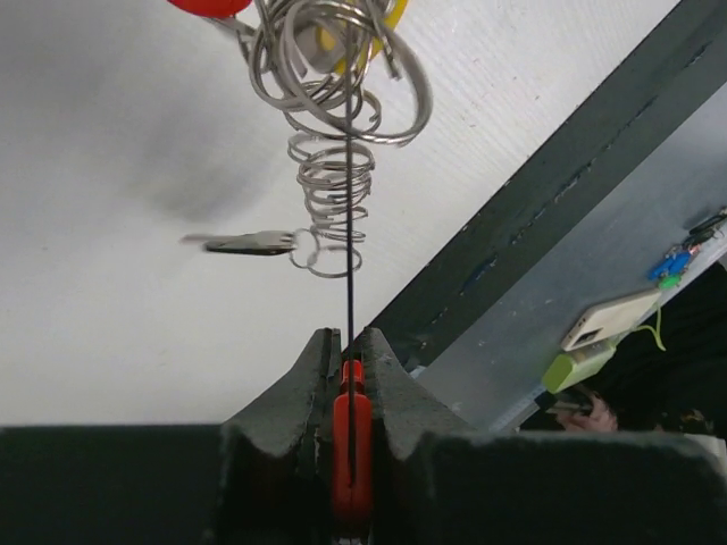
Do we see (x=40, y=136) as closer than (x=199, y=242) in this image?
Yes

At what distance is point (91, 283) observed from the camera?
0.822ft

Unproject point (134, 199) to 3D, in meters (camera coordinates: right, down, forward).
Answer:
(-0.108, -0.034, 0.231)

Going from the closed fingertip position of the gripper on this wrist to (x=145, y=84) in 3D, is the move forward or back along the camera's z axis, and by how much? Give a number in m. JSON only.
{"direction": "forward", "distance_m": 0.050}

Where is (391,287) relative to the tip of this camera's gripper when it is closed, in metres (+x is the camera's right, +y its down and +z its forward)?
(0.024, -0.008, 0.234)

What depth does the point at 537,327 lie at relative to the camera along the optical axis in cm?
59.5

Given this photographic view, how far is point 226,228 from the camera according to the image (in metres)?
0.27

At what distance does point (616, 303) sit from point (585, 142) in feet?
1.16

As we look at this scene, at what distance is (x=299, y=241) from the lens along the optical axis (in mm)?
301

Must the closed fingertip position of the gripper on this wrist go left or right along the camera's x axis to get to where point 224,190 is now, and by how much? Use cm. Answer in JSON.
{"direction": "left", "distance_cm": 6.8}

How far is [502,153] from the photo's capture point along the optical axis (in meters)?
0.34

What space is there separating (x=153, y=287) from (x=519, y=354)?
49.1 centimetres

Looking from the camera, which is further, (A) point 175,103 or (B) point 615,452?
(A) point 175,103

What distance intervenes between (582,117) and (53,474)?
387 mm

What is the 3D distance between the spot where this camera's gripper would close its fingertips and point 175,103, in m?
0.14

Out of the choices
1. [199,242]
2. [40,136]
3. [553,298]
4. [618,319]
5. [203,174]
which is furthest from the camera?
[618,319]

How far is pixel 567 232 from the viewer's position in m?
0.46

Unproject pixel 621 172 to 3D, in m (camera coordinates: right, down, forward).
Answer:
(0.227, -0.088, 0.433)

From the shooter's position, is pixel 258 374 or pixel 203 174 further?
pixel 258 374

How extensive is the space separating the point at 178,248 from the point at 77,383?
11.3 cm

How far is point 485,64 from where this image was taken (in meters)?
0.28

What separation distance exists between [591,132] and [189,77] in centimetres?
29.5

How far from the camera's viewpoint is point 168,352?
0.31 m

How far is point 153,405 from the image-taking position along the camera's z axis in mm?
343

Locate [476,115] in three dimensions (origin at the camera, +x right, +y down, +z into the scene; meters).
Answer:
(0.068, -0.095, 0.299)

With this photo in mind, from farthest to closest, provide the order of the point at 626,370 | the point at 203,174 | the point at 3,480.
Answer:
1. the point at 626,370
2. the point at 203,174
3. the point at 3,480

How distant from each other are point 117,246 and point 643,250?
574 mm
